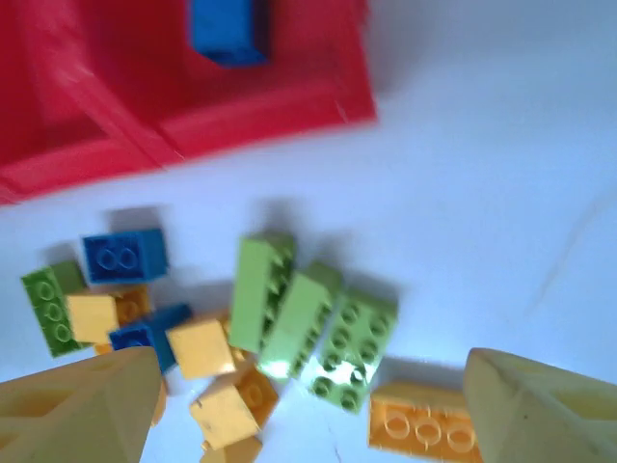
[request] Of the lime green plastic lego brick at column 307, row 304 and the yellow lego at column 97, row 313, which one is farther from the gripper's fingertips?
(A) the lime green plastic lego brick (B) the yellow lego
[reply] B
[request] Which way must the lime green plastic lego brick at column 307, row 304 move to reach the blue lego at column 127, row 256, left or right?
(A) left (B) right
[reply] A
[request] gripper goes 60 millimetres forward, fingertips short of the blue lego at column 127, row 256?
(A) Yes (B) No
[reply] A
